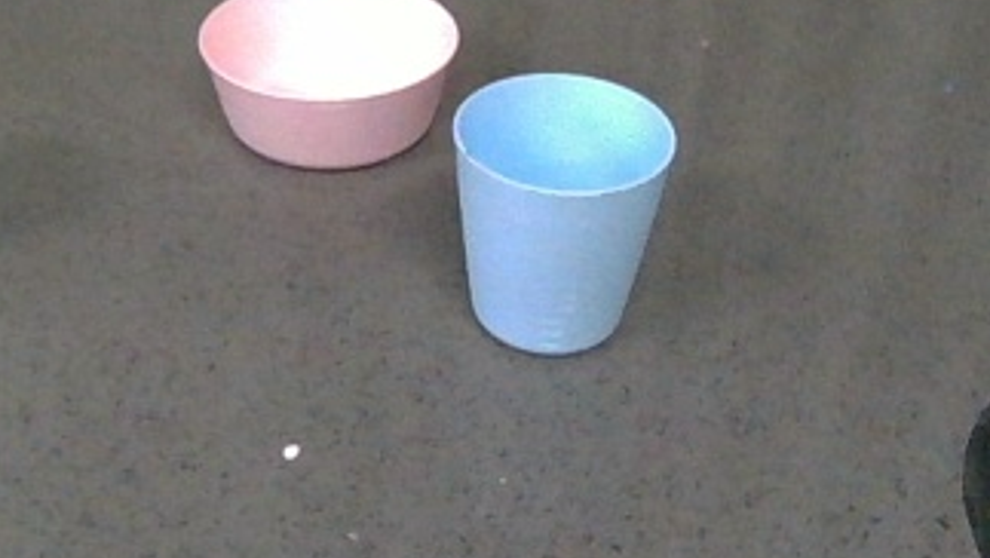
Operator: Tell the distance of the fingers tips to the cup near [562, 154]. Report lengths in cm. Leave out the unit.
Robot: 37.1
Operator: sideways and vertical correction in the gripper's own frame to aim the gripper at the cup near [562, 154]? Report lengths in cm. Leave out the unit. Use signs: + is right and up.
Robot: (6.9, -15.8)
